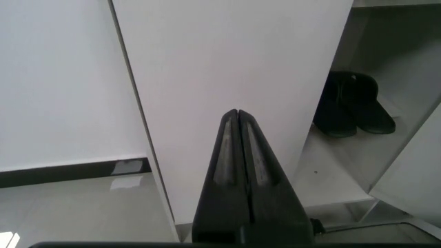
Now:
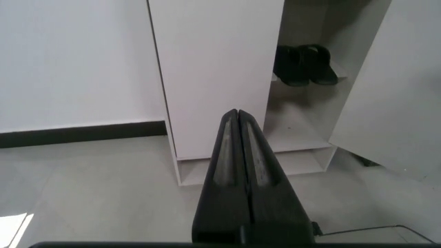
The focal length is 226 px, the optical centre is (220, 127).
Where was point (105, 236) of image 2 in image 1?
out of view
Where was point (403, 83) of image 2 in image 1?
out of view
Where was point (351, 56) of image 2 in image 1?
[412, 93]
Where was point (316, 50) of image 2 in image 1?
[358, 82]
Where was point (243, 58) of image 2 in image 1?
[274, 110]
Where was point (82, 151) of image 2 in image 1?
[61, 197]
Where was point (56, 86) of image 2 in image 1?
[24, 122]
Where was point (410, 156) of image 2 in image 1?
out of view
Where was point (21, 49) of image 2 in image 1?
out of view
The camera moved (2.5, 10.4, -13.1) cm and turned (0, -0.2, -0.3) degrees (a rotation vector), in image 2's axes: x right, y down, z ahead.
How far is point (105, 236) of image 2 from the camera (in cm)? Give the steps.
Same point in image 1: out of view, so can't triangulate
Estimated depth ≈ 53.4 cm
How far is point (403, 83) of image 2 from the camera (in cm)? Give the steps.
Same point in image 1: out of view, so can't triangulate
Estimated depth ≈ 43.4 cm
